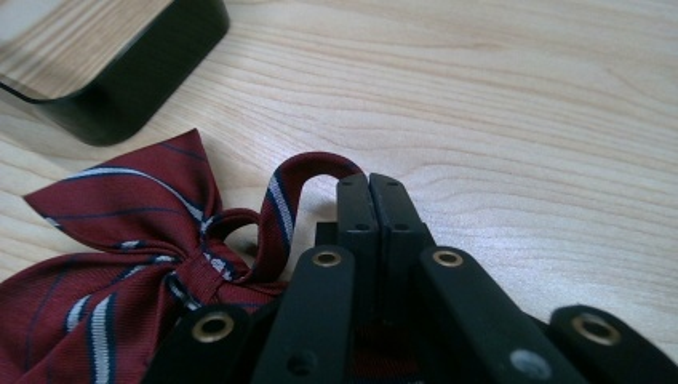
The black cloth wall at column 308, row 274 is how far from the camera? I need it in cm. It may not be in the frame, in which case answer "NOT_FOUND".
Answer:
NOT_FOUND
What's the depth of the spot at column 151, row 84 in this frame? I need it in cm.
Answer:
14.7
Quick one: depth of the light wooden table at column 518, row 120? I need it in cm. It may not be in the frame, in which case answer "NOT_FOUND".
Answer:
13.9
